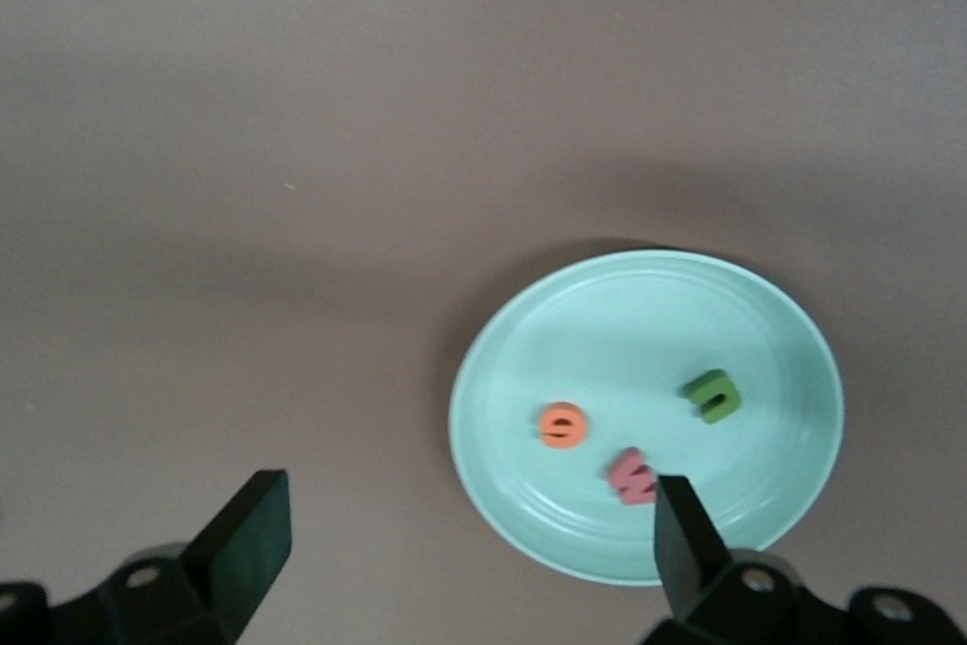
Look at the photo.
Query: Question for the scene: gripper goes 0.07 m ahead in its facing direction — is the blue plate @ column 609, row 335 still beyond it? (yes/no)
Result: yes
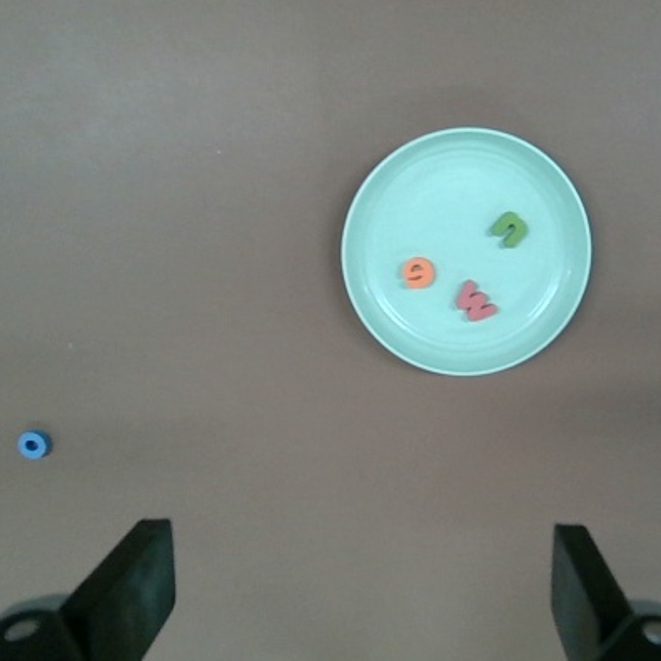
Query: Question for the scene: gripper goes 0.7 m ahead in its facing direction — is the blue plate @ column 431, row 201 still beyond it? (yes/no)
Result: no
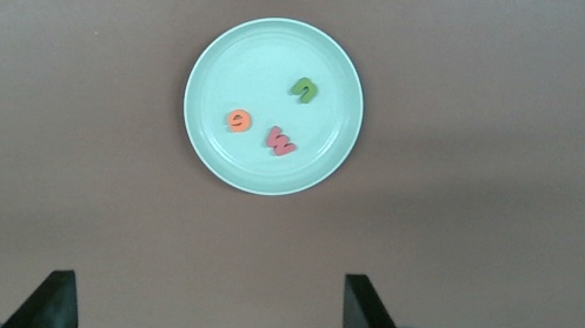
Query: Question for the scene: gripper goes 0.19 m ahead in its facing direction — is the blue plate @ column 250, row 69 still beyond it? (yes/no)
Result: yes
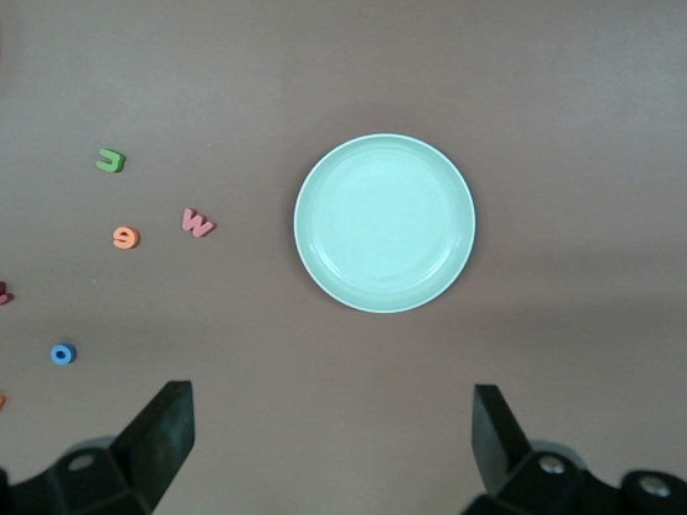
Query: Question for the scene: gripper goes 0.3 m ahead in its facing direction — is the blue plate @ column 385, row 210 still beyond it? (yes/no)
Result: yes
